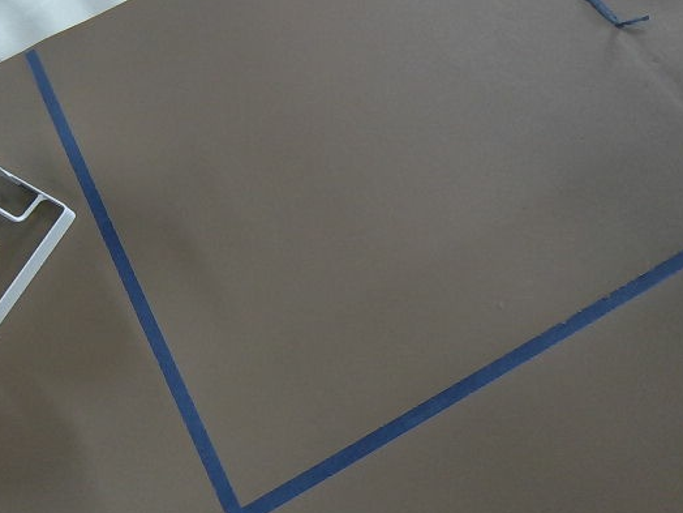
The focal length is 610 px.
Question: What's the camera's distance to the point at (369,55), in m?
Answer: 0.460 m

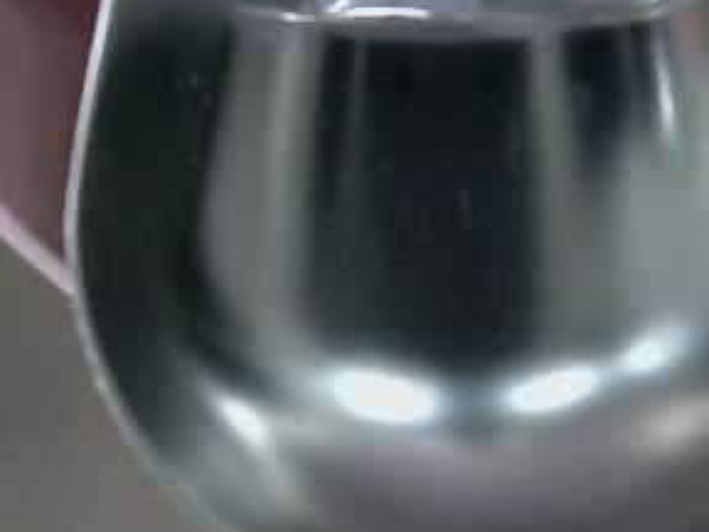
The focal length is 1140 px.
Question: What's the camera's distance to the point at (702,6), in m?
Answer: 0.149 m

